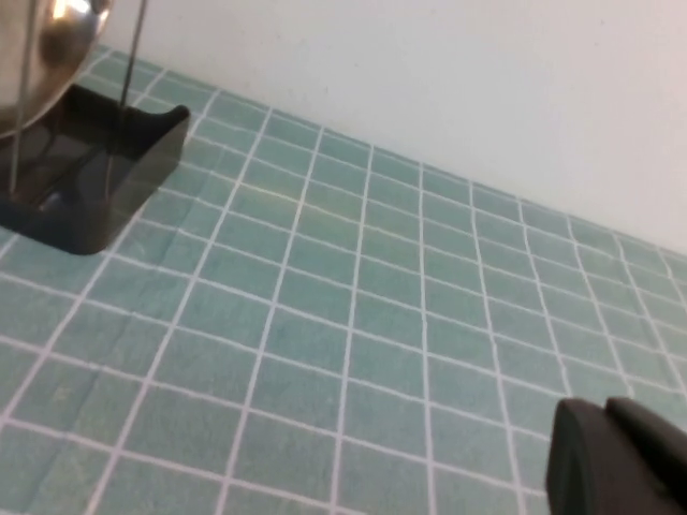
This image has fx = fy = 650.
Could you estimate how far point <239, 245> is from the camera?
Approximately 411 millimetres.

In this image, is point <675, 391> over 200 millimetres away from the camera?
yes

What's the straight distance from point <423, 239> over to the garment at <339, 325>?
I can't tell, because I don't see any garment.

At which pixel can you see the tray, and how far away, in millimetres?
<97, 173>, 416 millimetres

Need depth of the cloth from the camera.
I don't see the cloth anywhere in the frame.

